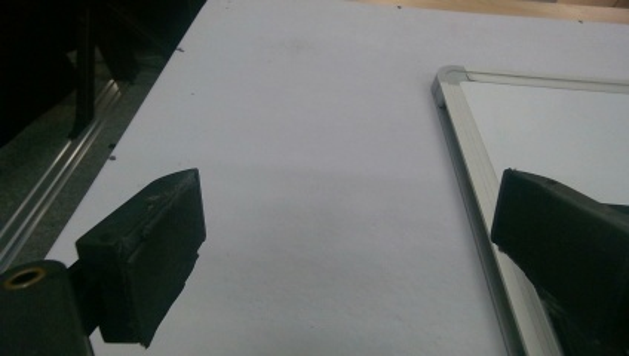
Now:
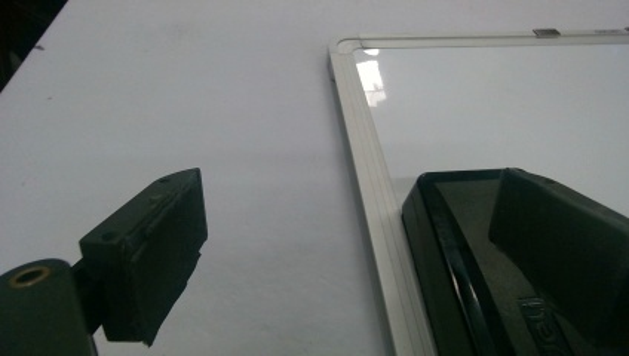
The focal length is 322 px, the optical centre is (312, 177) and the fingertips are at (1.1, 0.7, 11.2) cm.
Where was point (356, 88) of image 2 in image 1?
[467, 117]
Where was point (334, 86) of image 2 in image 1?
[444, 113]
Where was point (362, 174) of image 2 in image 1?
[481, 197]
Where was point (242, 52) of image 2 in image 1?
[354, 72]
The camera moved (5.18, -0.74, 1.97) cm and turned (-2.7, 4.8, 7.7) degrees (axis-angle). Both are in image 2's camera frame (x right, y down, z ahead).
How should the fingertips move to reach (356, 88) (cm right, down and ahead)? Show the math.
Same point in image 1: (467, 117)
Lens distortion: small
Corrected for the turn = (467, 117) rotated by (2.7, -4.8, -7.7) degrees = (427, 85)
Shift in x = 427 - 356 = 71 px
Pixels from centre = 427 - 312 = 115 px
Depth = (focal length * move right - pixels from centre * move ahead) / shift = (322 * 5.18 - 115 * 1.97) / 71 = (1667.96 - 226.55) / 71 = 1441.41 / 71 = 20.3 cm
Right of the camera = (x - centre x) * depth / focal length = (356 - 312) * 20.3 / 322 = 2.8 cm
Down from the camera = (y - centre y) * depth / focal length = (88 - 177) * 20.3 / 322 = -5.6 cm
Offset = (right, down, depth) - fingertips = (2.8, -5.6, 20.3) - (1.1, 0.7, 11.2) = (1.7, -6.3, 9.1) cm
Between the fingers? no
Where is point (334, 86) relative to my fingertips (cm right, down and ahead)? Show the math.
Same point in image 1: (444, 113)
Lens distortion: small
Corrected for the turn = (444, 113) rotated by (2.7, -4.8, -7.7) degrees = (404, 84)
Shift in x = 404 - 334 = 70 px
Pixels from centre = 404 - 312 = 92 px
Depth = (focal length * move right - pixels from centre * move ahead) / shift = (322 * 5.18 - 92 * 1.97) / 70 = (1667.96 - 181.24) / 70 = 1486.72 / 70 = 21.2 cm
Right of the camera = (x - centre x) * depth / focal length = (334 - 312) * 21.2 / 322 = 1.4 cm
Down from the camera = (y - centre y) * depth / focal length = (86 - 177) * 21.2 / 322 = -6.0 cm
Offset = (right, down, depth) - fingertips = (1.4, -6.0, 21.2) - (1.1, 0.7, 11.2) = (0.3, -6.7, 10.0) cm
Between the fingers? no
